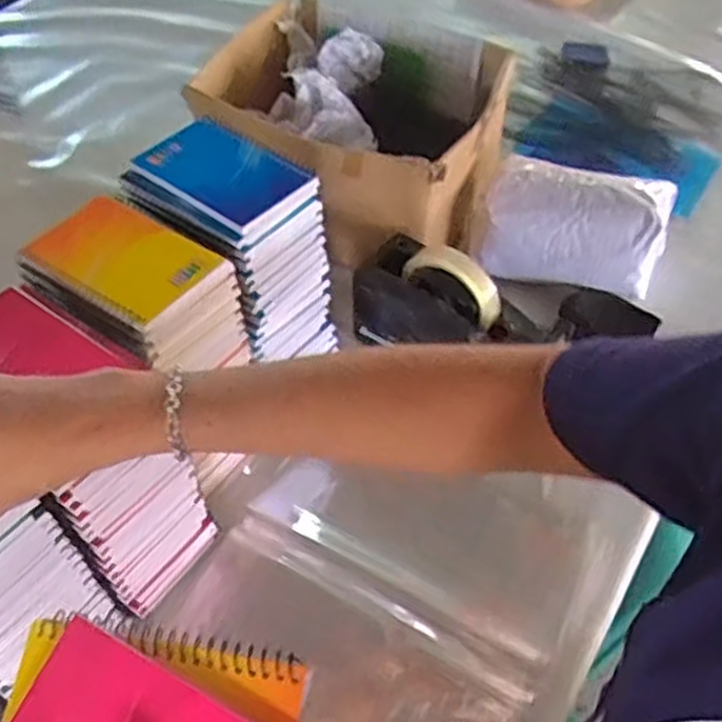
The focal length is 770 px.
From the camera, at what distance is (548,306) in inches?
30.79

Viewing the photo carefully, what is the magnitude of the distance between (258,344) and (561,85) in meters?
0.62

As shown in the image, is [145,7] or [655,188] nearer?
[655,188]

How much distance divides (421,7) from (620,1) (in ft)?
0.97

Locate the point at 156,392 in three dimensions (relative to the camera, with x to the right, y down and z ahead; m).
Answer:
(-0.097, 0.015, 0.363)

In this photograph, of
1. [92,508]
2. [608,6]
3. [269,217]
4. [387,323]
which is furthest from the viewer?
[608,6]

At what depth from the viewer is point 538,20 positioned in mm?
1178

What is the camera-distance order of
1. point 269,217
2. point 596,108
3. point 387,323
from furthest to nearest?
point 596,108 → point 387,323 → point 269,217

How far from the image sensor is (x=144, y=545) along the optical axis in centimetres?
55.9

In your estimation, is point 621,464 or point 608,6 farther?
point 608,6

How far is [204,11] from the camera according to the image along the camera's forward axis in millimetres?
1192

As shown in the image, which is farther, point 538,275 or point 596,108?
point 596,108

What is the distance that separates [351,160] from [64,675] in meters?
0.50

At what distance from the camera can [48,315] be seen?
1.648 ft

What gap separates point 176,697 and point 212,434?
0.376 feet

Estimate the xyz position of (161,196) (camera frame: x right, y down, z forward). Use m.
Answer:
(-0.151, -0.125, 0.584)

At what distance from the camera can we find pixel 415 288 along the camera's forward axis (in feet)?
2.26

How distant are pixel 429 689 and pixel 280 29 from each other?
714 millimetres

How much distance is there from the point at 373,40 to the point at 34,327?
52.3cm

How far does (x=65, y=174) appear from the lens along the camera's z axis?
0.94 meters

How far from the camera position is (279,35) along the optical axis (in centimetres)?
87.4

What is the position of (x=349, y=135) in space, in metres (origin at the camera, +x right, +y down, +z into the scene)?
(-0.011, -0.228, 0.779)

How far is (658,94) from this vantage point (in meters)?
1.01
